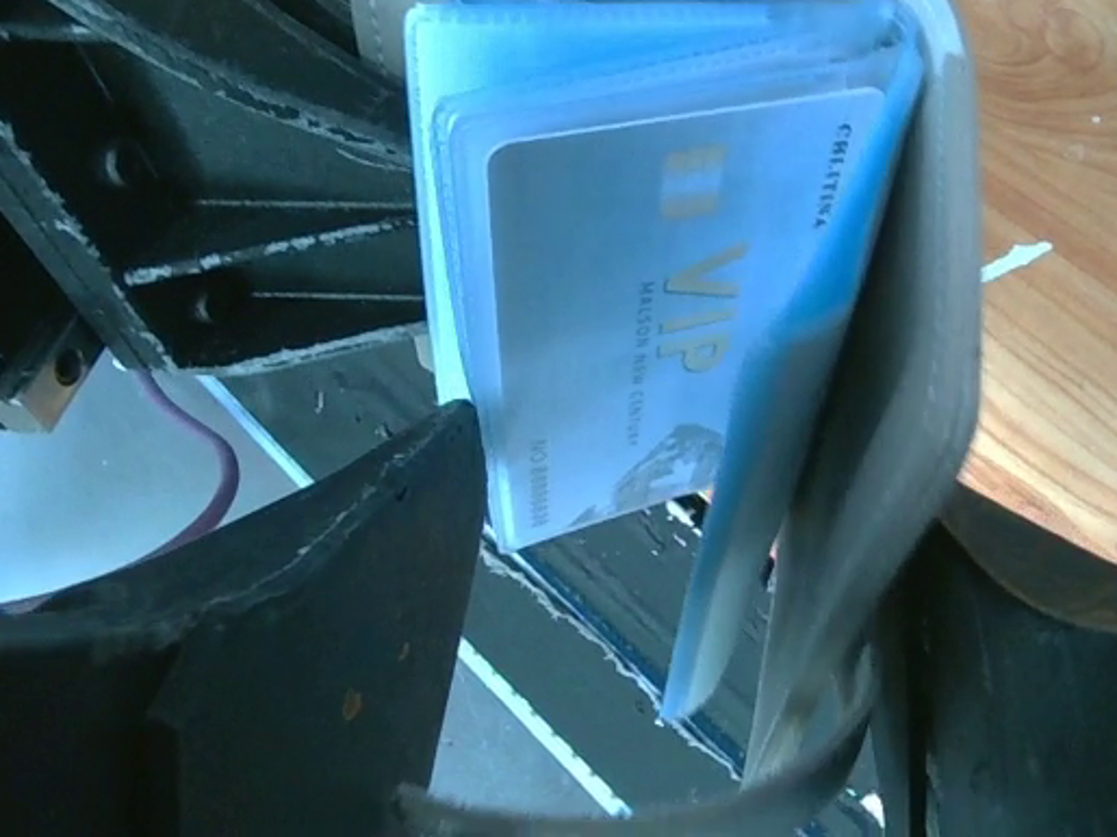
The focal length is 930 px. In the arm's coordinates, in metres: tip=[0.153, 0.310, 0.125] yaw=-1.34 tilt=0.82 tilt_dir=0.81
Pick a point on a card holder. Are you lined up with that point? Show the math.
Card holder: at (894, 426)
Spot straight below the gripper: (897, 298)
Offset right in the image ≈ 0.045 m
Offset up in the image ≈ 0.014 m (measured in the arm's xy plane; from this camera angle, the point appears below the landing spot)
Image right, in the arm's axes = (cos(yaw), sin(yaw)) = (cos(-1.34), sin(-1.34)) = (0.229, -0.973)
Image up, in the arm's axes = (-sin(yaw), cos(yaw)) = (0.973, 0.229)
Move = offset right · image right + offset up · image up = 0.045 · (0.229, -0.973) + 0.014 · (0.973, 0.229) = (0.024, -0.041) m
New position = tip + move = (0.153, 0.310) + (0.024, -0.041) = (0.177, 0.269) m
Distance to move = √(0.024² + (-0.041)²) = 0.048 m
Lined up (within 0.02 m)? 0.048 ≥ 0.02, so no
